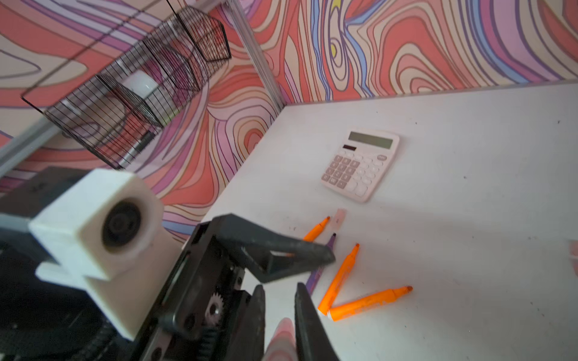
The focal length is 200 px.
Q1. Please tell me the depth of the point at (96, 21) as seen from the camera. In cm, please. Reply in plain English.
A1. The camera sees the point at (96, 21) at a depth of 42.6 cm.

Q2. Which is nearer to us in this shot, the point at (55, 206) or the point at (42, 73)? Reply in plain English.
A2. Measured from the camera, the closer of the point at (55, 206) and the point at (42, 73) is the point at (55, 206).

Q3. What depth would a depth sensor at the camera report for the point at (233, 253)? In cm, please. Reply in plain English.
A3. Seen from the camera, the point at (233, 253) lies at a depth of 15.4 cm.

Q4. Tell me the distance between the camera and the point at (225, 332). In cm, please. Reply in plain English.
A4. In camera coordinates, the point at (225, 332) has a depth of 13.9 cm.

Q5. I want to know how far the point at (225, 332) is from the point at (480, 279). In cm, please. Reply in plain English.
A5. The distance of the point at (225, 332) from the point at (480, 279) is about 31.6 cm.

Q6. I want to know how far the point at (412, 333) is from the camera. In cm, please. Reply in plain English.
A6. The point at (412, 333) has a depth from the camera of 25.4 cm.

